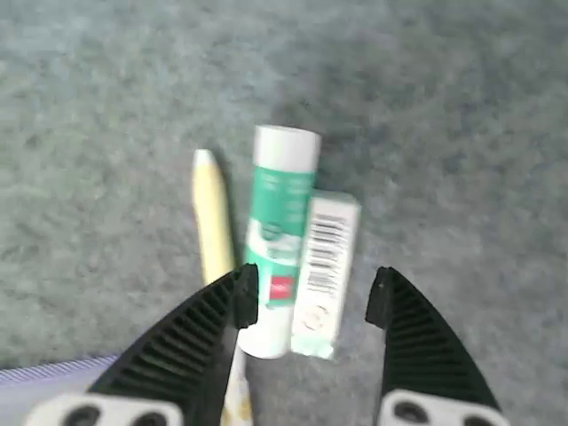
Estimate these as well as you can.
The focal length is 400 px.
Length of the straight line joining the surface at [83, 54] and the surface at [407, 235]?
1: 45 cm 2: 14 cm 3: 7 cm 4: 25 cm
2: 14 cm
Tell me the distance from the viewpoint to the surface at [551, 13].
1: 8 cm 2: 13 cm
2: 13 cm
distance camera the surface at [428, 401]
1: 4 cm 2: 8 cm 3: 14 cm 4: 27 cm
2: 8 cm
what is distance of the surface at [407, 235] to the camera
1: 10 cm 2: 15 cm
2: 15 cm
